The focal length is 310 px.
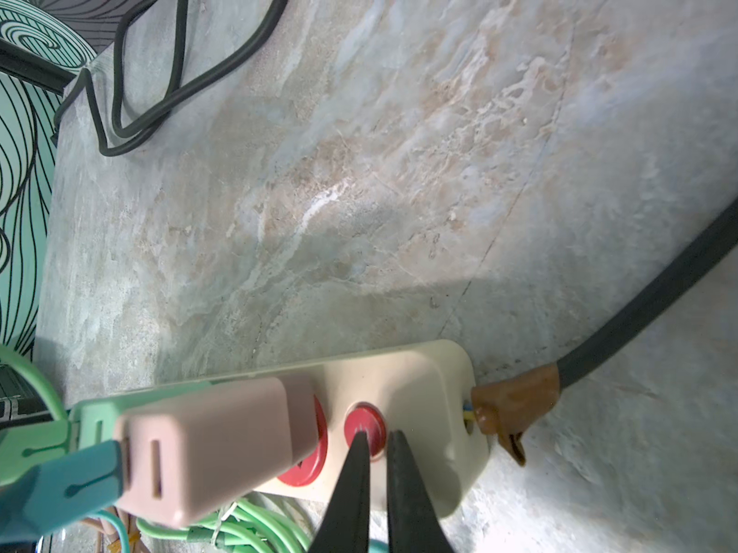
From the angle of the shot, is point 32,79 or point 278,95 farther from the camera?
point 32,79

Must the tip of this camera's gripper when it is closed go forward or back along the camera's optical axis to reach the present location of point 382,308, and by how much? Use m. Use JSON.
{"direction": "forward", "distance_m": 0.036}

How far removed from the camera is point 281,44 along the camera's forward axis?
0.597 feet

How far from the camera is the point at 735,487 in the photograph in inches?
3.02

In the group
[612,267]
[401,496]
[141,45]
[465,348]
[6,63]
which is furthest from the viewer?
[6,63]

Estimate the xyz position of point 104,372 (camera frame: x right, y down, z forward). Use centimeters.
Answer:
(-24.4, 8.2, 29.0)

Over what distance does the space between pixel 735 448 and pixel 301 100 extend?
0.206m

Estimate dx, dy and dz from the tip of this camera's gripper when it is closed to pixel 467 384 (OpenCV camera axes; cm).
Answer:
(3.0, -1.7, 0.5)

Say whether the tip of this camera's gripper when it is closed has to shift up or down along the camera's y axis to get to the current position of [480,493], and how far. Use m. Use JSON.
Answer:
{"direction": "down", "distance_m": 0.021}

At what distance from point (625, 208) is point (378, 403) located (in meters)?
0.093

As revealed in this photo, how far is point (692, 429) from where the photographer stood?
3.20 inches

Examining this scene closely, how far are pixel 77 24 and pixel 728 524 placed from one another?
0.650 meters

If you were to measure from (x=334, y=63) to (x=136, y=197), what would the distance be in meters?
0.226

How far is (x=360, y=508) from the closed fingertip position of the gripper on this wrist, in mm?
28

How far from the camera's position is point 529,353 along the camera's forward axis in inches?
4.03

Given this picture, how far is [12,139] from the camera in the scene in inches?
18.18

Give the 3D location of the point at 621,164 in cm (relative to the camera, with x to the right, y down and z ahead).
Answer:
(7.7, -3.2, 9.2)

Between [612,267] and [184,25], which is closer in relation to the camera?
[612,267]

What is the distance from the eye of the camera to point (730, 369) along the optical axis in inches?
3.08

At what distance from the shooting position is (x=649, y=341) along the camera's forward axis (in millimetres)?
87

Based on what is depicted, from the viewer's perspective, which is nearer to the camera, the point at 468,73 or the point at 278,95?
the point at 468,73

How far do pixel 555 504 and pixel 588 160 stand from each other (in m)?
0.101

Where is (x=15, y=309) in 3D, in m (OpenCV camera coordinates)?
(-0.522, 0.045, 0.467)

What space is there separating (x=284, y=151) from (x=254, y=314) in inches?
3.42

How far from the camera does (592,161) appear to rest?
0.316 ft

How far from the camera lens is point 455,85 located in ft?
0.401

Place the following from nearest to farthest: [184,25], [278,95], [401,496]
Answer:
[401,496] → [278,95] → [184,25]
